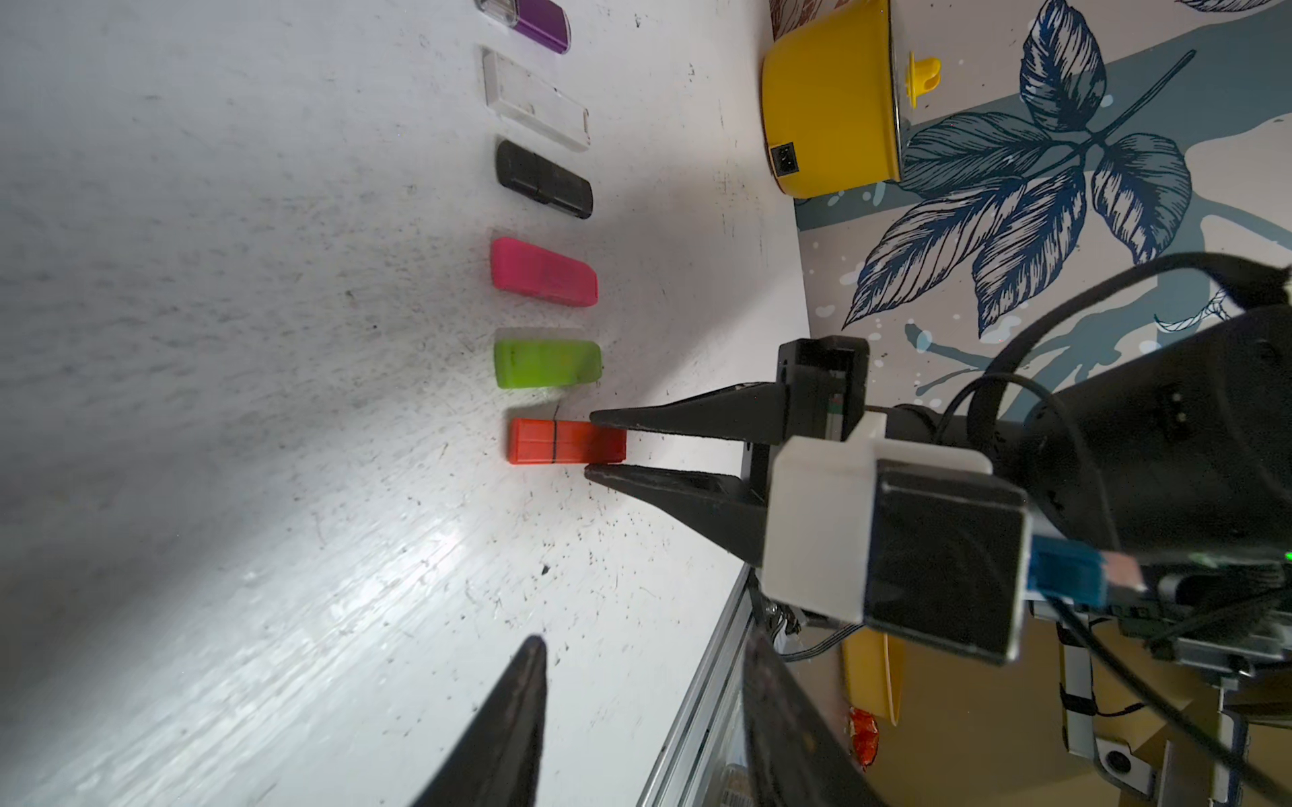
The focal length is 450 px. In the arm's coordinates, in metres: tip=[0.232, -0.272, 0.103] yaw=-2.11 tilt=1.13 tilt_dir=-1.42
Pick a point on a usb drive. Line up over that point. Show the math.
Usb drive: at (548, 441)
Going straight down, the gripper lands at: (399, 591)
Offset right in the image: about 0.050 m
Offset up in the image: about 0.045 m
Image right, in the arm's axes = (cos(yaw), sin(yaw)) = (cos(-2.11), sin(-2.11)) = (-0.513, -0.858)
Image up, in the arm's axes = (-sin(yaw), cos(yaw)) = (0.858, -0.513)
Move = offset right * image right + offset up * image up = 0.050 * (-0.513, -0.858) + 0.045 * (0.858, -0.513) = (0.013, -0.066) m
Target = tip + move = (0.232, -0.272) + (0.013, -0.066) = (0.245, -0.338) m
Distance to move = sqrt(0.013^2 + (-0.066)^2) = 0.067 m
Lined up before the move (within 0.02 m)? 0.067 >= 0.02, so no
